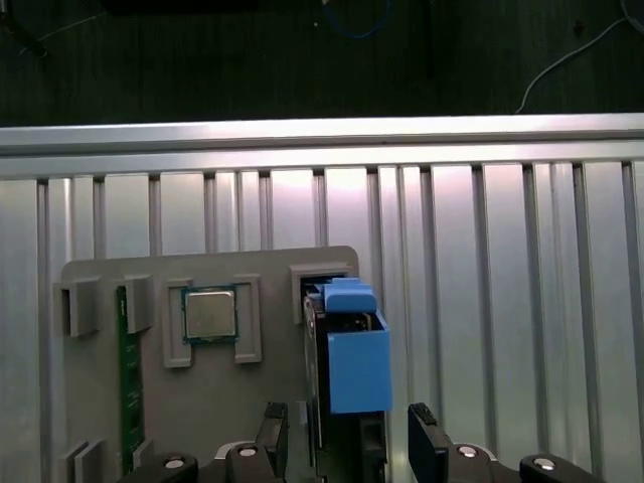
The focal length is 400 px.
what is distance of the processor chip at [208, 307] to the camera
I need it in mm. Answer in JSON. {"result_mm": 262}
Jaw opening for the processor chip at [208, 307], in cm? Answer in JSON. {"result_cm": 3.4}
